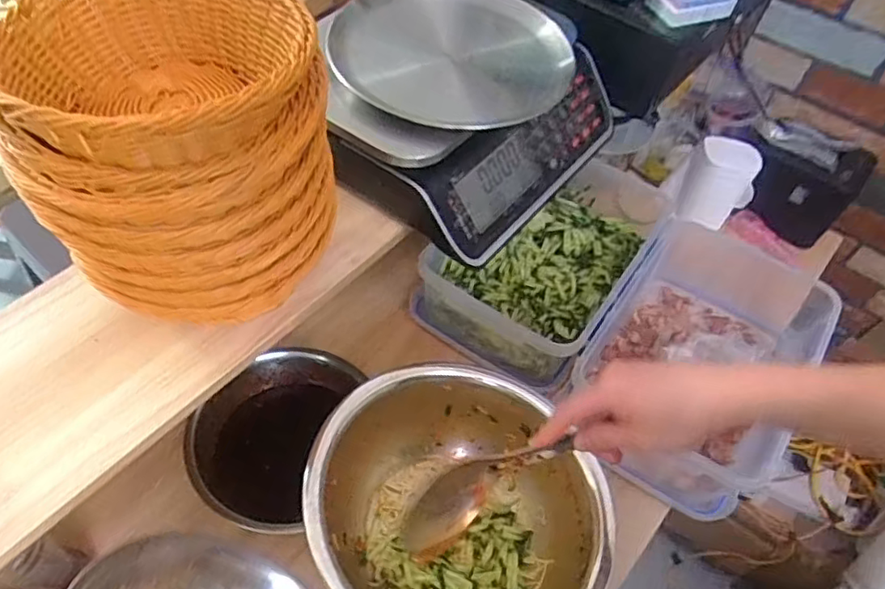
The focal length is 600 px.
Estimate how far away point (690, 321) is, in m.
0.739
